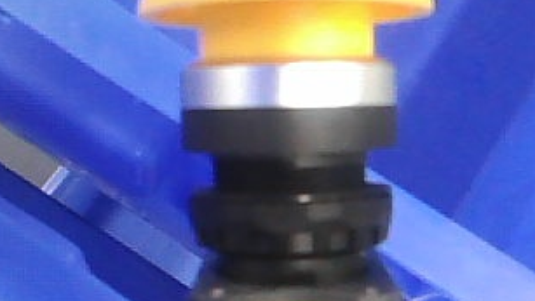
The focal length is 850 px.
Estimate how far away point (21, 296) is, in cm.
16.8
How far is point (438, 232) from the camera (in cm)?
18.5
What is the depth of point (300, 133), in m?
0.104
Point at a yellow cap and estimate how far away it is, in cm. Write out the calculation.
Position in the image: (267, 9)
Edges: (140, 13), (433, 5)
Size in pixels = √((433 − 140)² + (13 − 5)²) = 293 px
Actual size ≈ 3.7 cm
Distance from the camera = focal length × actual size / size in pixels = 850 × 3.7 / 293 = 10.7 cm
